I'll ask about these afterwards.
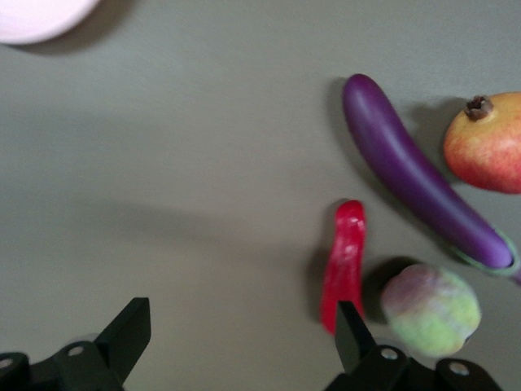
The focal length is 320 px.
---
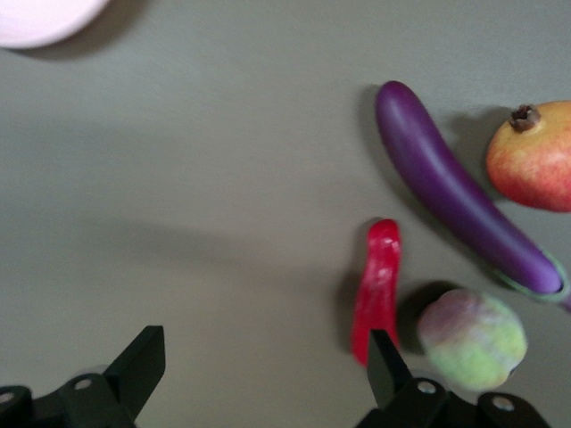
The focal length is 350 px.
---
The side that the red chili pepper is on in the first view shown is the right.
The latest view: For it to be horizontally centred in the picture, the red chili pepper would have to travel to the left.
